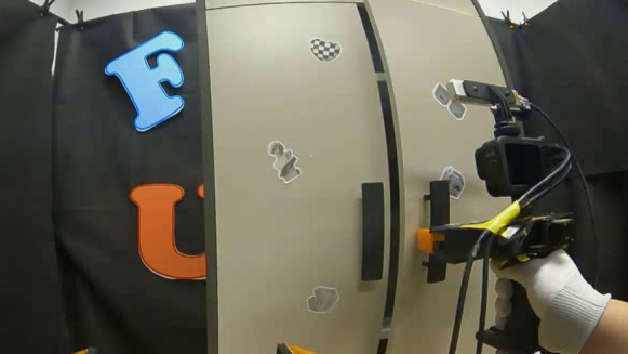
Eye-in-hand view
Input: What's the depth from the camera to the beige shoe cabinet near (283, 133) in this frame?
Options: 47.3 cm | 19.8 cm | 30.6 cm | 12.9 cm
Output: 47.3 cm
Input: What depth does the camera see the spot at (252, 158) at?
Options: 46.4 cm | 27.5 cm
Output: 46.4 cm
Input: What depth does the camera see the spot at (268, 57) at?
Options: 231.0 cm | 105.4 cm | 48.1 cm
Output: 48.1 cm
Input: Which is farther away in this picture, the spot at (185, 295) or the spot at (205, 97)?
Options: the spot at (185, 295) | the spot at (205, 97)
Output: the spot at (185, 295)
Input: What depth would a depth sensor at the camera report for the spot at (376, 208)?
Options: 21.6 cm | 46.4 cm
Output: 46.4 cm
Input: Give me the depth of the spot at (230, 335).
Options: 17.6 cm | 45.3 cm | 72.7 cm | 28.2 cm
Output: 45.3 cm
